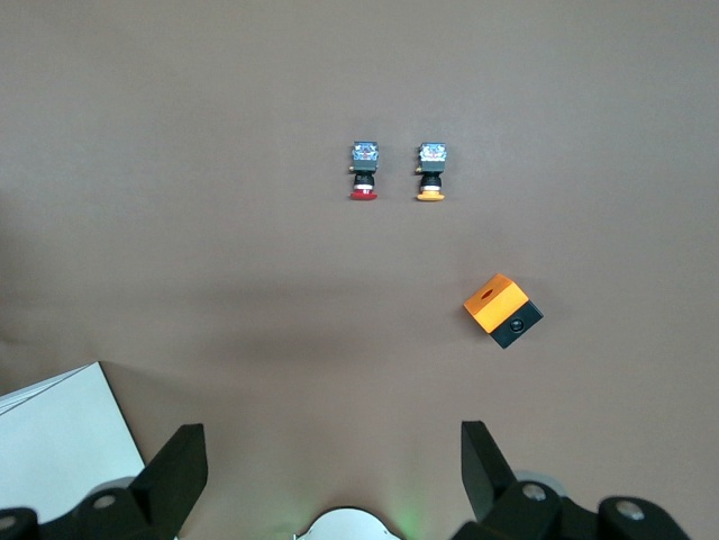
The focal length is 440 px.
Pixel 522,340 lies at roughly 66.8 cm from the camera.
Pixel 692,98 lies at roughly 60.0 cm from the camera.
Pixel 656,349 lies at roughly 66.1 cm from the camera.
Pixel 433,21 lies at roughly 59.6 cm from the camera.
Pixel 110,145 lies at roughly 64.2 cm from the camera.
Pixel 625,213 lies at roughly 63.0 cm from the camera.
